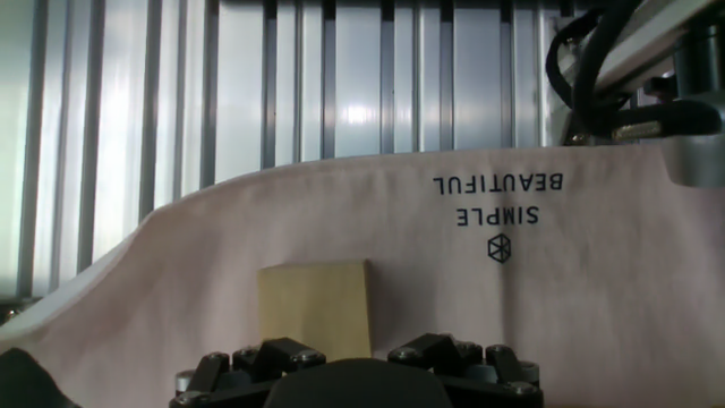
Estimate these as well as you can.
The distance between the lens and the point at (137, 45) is 35.0 cm.
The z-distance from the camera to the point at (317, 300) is 27.5 cm.
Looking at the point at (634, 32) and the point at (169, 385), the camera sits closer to the point at (634, 32).
